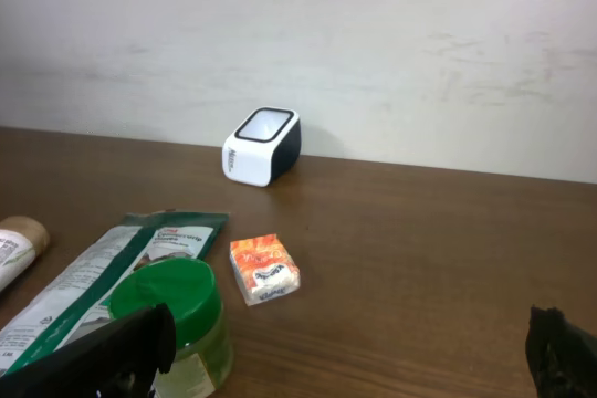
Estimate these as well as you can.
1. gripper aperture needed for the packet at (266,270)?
5.3 centimeters.
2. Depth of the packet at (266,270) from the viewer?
33.8 centimeters.
